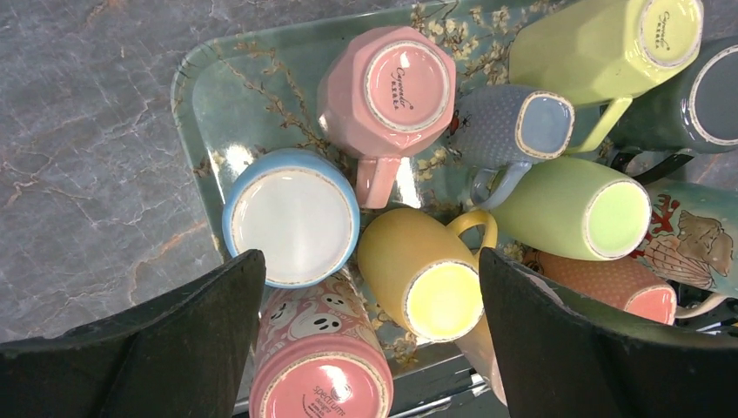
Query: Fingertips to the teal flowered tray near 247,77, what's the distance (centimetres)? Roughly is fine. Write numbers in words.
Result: Twenty centimetres.
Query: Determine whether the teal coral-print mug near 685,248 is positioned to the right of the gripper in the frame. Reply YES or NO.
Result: YES.
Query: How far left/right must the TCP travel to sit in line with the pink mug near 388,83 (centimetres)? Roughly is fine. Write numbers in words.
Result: One centimetre to the right.
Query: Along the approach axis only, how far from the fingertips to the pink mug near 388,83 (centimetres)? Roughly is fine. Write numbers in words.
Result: Ten centimetres.
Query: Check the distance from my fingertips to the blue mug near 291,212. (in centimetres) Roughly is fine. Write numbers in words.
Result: Eight centimetres.
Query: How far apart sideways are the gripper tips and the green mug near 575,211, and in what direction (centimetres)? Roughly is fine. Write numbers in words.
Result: Fourteen centimetres to the right.
